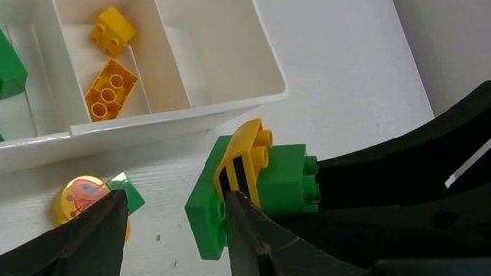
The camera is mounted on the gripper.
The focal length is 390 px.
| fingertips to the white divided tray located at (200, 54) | 29cm |
